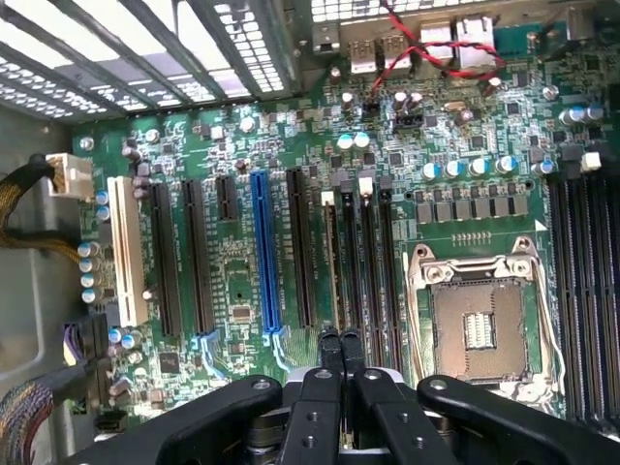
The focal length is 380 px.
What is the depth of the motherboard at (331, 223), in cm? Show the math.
Real size ~ 27.6 cm
Edge pixels: (81, 226), (550, 221)
Apparent size = sqrt((550 - 81)**2 + (226 - 221)**2) = 469 px
Depth = focal length * real size / apparent size = 380 * 27.6 / 469 = 22.4 cm
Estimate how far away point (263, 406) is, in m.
0.097
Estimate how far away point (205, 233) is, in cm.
22.7
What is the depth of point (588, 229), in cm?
20.9
